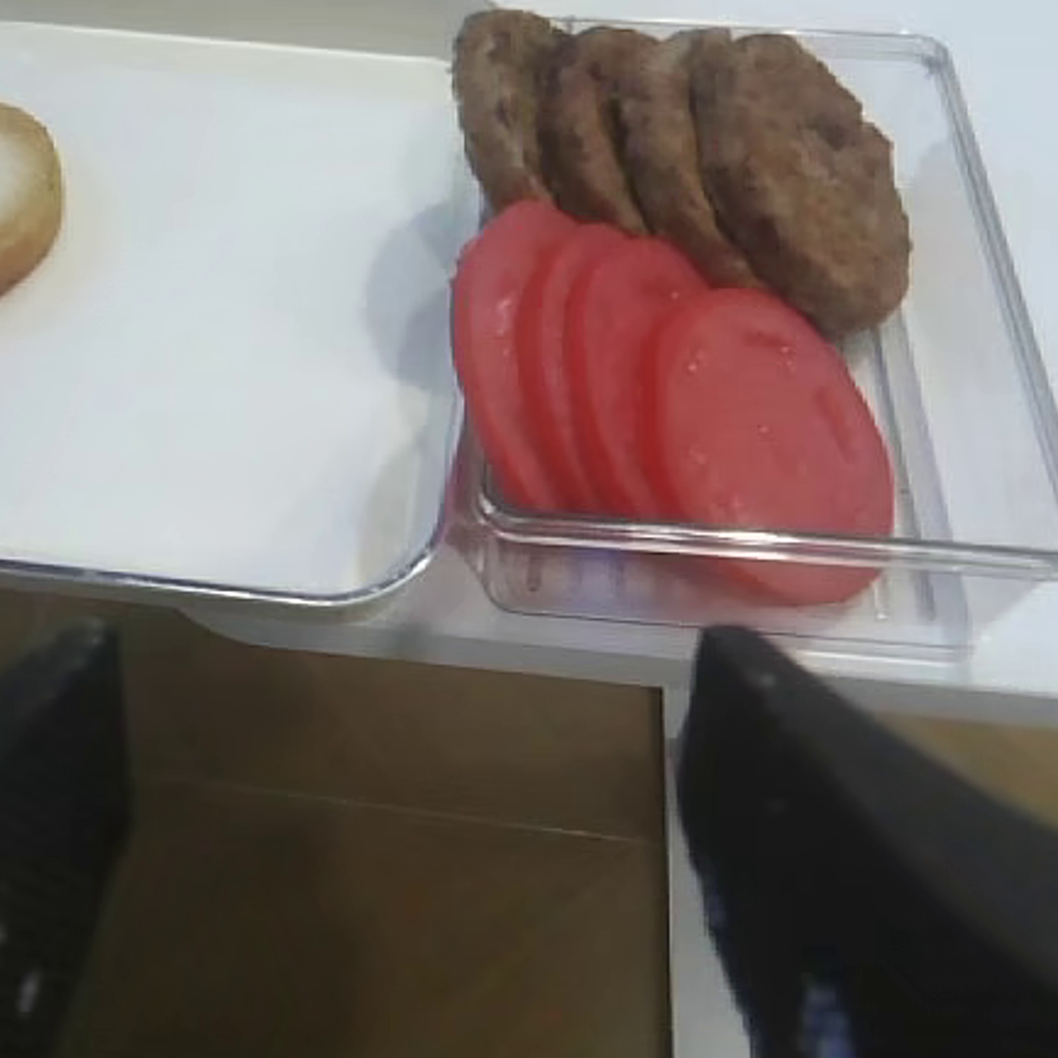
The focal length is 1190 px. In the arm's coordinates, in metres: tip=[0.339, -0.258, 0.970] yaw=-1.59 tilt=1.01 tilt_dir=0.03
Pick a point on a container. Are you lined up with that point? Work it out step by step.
Container: pixel (995, 521)
Spot straight below the gripper: (458, 1023)
Error right in the image ≈ 0.142 m
Error up in the image ≈ 0.120 m
Image right, in the arm's axes = (cos(yaw), sin(yaw)) = (cos(-1.59), sin(-1.59)) = (-0.019, -1.000)
Image up, in the arm's axes = (-sin(yaw), cos(yaw)) = (1.000, -0.019)
Move = error right · image right + error up · image up = 0.142 · (-0.019, -1.000) + 0.120 · (1.000, -0.019) = (0.117, -0.144) m
New position = tip + move = (0.339, -0.258) + (0.117, -0.144) = (0.456, -0.402) m
Distance to move = √(0.117² + (-0.144)²) = 0.186 m
Lined up (within 0.02 m)? 0.186 ≥ 0.02, so no
